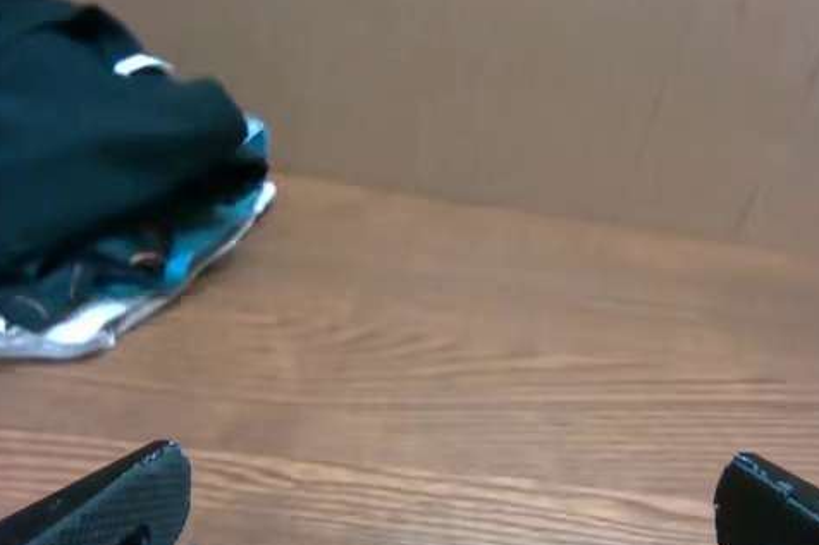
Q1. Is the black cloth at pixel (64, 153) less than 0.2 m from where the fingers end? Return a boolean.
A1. false

